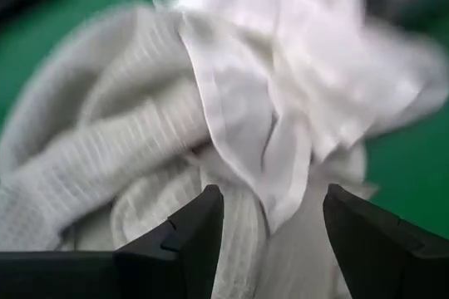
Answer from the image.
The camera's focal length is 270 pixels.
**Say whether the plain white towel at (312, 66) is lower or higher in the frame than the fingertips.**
Higher.

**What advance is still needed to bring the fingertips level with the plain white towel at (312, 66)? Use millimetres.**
119

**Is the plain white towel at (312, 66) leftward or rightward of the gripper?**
right

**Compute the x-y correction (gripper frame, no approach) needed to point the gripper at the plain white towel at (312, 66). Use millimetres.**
39 right / 47 up

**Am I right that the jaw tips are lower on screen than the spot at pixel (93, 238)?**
No.

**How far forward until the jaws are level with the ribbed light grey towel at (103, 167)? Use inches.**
3.0

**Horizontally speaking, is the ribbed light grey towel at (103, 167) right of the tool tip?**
No.

